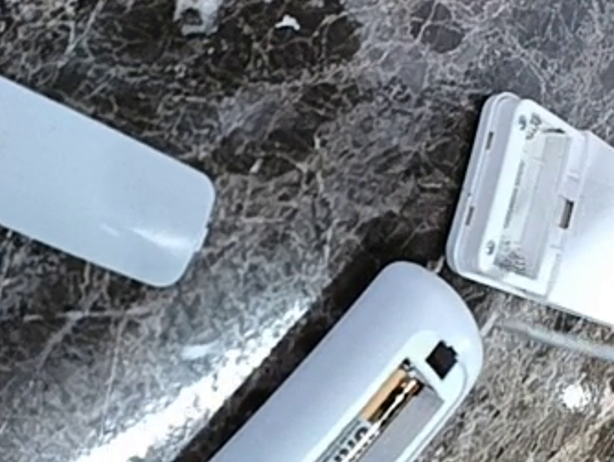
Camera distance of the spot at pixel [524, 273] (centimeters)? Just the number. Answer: 18.1
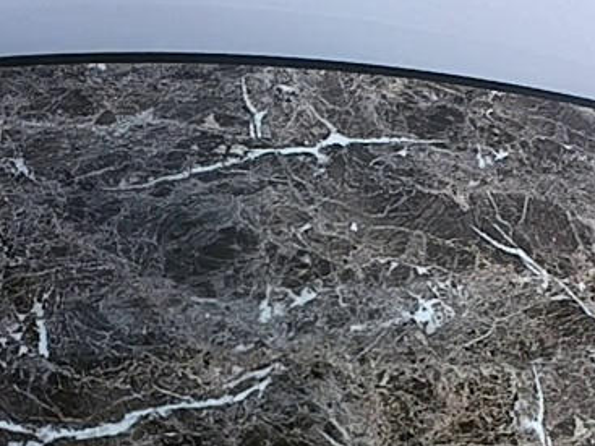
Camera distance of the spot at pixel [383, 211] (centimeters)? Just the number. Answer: 43.1
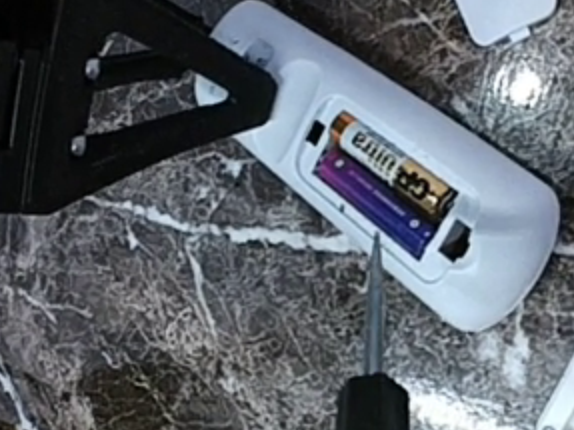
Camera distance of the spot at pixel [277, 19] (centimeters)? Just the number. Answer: 22.3
